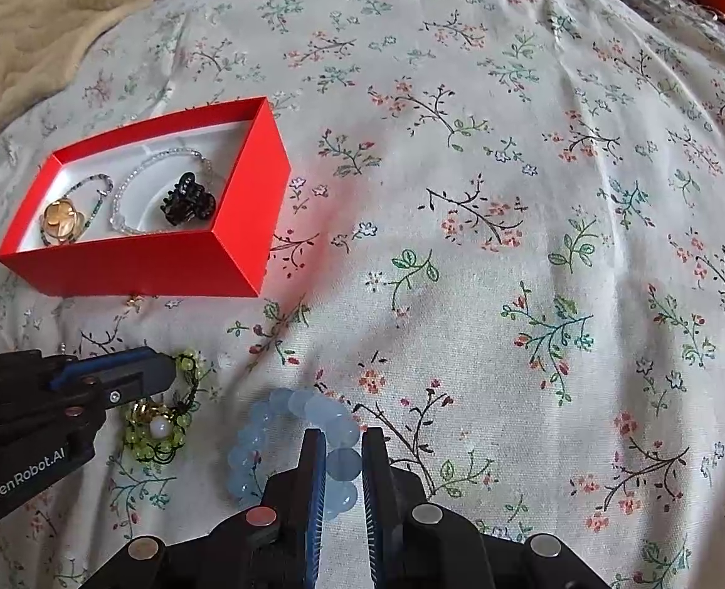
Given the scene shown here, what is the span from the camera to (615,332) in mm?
153

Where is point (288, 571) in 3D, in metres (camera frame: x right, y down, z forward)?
(-0.014, 0.053, 0.059)

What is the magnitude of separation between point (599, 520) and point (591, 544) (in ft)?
0.035

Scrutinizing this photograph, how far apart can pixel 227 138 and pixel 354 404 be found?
156 millimetres

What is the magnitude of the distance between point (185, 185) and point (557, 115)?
0.759 feet

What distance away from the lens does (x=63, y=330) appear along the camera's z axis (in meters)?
0.195

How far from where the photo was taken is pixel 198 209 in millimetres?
171

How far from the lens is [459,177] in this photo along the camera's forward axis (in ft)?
0.672

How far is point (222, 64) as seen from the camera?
11.43 inches

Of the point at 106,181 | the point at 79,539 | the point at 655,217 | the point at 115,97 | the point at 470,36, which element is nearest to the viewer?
the point at 79,539

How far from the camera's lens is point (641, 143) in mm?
199

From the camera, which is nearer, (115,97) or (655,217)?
(655,217)

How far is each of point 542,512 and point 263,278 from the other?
0.172 m

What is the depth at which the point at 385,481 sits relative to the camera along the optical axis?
86mm

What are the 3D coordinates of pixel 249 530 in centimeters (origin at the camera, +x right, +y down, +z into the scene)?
(-2.3, 4.8, 6.6)

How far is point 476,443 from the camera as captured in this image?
142 millimetres

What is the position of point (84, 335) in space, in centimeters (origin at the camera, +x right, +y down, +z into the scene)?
(-16.8, 2.0, 18.9)

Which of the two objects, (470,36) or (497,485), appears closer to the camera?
(497,485)

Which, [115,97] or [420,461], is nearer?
[420,461]

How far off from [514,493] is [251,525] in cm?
11.0

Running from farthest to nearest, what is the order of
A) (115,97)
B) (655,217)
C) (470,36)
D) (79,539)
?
(115,97) > (470,36) > (655,217) > (79,539)

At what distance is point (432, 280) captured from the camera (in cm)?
17.4

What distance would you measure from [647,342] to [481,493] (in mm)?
108
